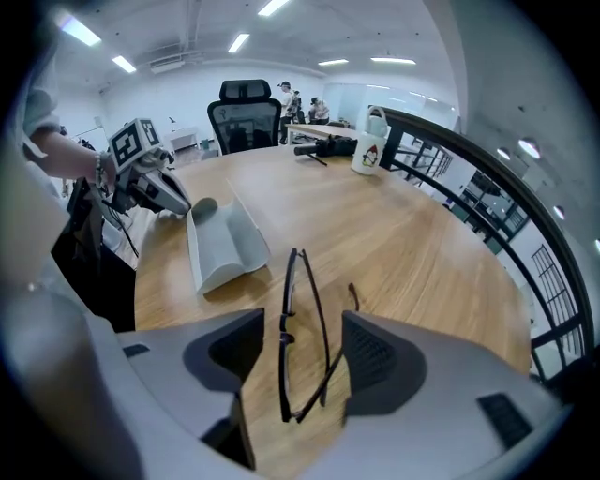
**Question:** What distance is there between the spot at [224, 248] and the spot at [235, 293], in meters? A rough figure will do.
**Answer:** 0.07 meters

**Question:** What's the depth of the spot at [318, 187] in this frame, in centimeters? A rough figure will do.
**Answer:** 33 centimeters

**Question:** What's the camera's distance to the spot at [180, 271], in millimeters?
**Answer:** 154 millimeters

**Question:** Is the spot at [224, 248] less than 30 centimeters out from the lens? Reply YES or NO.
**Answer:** YES

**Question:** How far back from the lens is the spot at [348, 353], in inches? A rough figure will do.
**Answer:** 3 inches

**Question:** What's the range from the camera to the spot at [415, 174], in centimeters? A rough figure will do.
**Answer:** 54 centimeters

